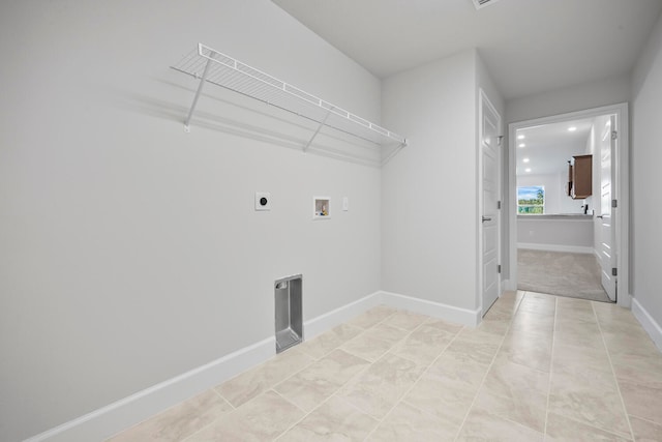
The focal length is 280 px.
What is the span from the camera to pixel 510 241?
358 centimetres

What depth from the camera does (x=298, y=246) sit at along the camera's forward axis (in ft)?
6.84

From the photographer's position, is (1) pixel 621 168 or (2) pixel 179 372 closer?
(2) pixel 179 372

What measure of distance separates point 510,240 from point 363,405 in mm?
3079

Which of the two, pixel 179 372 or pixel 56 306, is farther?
pixel 179 372

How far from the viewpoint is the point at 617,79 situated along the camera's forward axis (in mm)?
2932

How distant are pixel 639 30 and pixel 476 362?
280 cm

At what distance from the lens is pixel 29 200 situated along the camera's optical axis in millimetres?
1051

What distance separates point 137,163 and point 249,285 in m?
0.90

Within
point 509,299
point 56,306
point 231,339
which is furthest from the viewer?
point 509,299

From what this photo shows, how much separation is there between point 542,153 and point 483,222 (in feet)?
24.0

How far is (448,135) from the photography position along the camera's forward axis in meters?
2.52

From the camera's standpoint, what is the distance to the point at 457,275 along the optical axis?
250 cm

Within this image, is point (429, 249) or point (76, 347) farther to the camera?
point (429, 249)

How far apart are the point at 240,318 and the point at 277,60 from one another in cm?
169

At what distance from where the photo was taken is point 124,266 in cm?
128

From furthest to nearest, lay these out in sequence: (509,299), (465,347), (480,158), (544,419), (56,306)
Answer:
(509,299), (480,158), (465,347), (544,419), (56,306)

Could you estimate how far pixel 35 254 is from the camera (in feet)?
3.50

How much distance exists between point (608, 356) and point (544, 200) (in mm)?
12412

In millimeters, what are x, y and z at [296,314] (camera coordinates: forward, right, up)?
(2133, -260, -697)

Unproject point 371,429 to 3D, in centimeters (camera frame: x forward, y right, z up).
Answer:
(127, 18, -93)

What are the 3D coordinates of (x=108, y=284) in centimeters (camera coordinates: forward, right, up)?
(123, -96, -27)

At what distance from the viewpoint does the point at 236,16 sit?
66.1 inches
